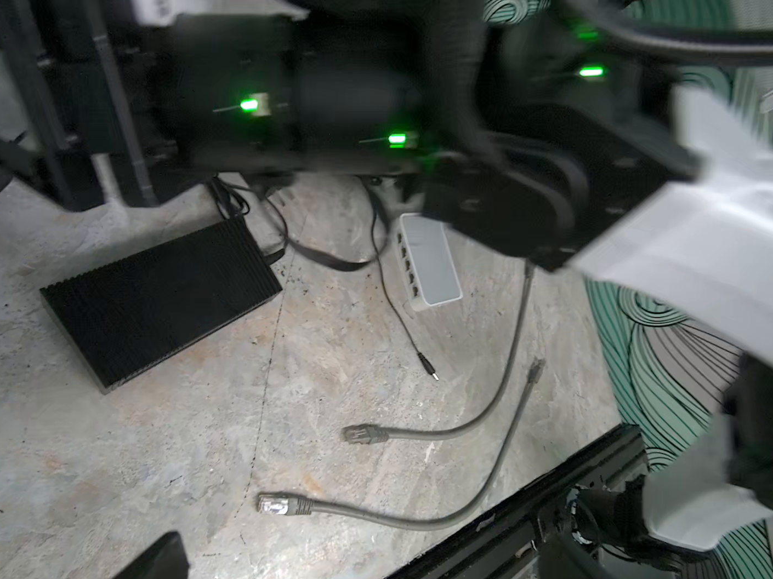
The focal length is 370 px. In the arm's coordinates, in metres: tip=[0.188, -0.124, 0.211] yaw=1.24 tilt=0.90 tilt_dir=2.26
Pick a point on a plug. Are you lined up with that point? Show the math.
Plug: pixel (428, 367)
Where the gripper would land, going straight down: (194, 484)
Error right in the picture ≈ 0.233 m
Error up in the picture ≈ 0.103 m
Picture right, in the arm's axes = (cos(yaw), sin(yaw)) = (cos(1.24), sin(1.24)) = (0.325, 0.946)
Picture up, in the arm's axes = (-sin(yaw), cos(yaw)) = (-0.946, 0.325)
Move = error right × picture right + error up × picture up = 0.233 × (0.325, 0.946) + 0.103 × (-0.946, 0.325) = (-0.022, 0.254) m
Target = tip + move = (0.188, -0.124) + (-0.022, 0.254) = (0.166, 0.130) m
Distance to move = √((-0.022)² + 0.254²) = 0.255 m
Lined up (within 0.02 m)? 0.255 ≥ 0.02, so no
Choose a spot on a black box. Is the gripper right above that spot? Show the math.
Black box: pixel (163, 301)
Where the gripper would land, going straight down: (194, 484)
Error right in the picture ≈ -0.037 m
Error up in the picture ≈ 0.114 m
Picture right, in the arm's axes = (cos(yaw), sin(yaw)) = (cos(1.24), sin(1.24)) = (0.325, 0.946)
Picture up, in the arm's axes = (-sin(yaw), cos(yaw)) = (-0.946, 0.325)
Move = error right × picture right + error up × picture up = -0.037 × (0.325, 0.946) + 0.114 × (-0.946, 0.325) = (-0.120, 0.002) m
Target = tip + move = (0.188, -0.124) + (-0.120, 0.002) = (0.068, -0.122) m
Distance to move = √((-0.120)² + 0.002²) = 0.120 m
Lined up (within 0.02 m)? 0.120 ≥ 0.02, so no
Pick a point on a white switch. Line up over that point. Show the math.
White switch: pixel (431, 261)
Where the gripper would land, going straight down: (194, 484)
Error right in the picture ≈ 0.226 m
Error up in the picture ≈ 0.215 m
Picture right, in the arm's axes = (cos(yaw), sin(yaw)) = (cos(1.24), sin(1.24)) = (0.325, 0.946)
Picture up, in the arm's axes = (-sin(yaw), cos(yaw)) = (-0.946, 0.325)
Move = error right × picture right + error up × picture up = 0.226 × (0.325, 0.946) + 0.215 × (-0.946, 0.325) = (-0.130, 0.284) m
Target = tip + move = (0.188, -0.124) + (-0.130, 0.284) = (0.058, 0.160) m
Distance to move = √((-0.130)² + 0.284²) = 0.312 m
Lined up before moving (within 0.02 m)? 0.312 ≥ 0.02, so no
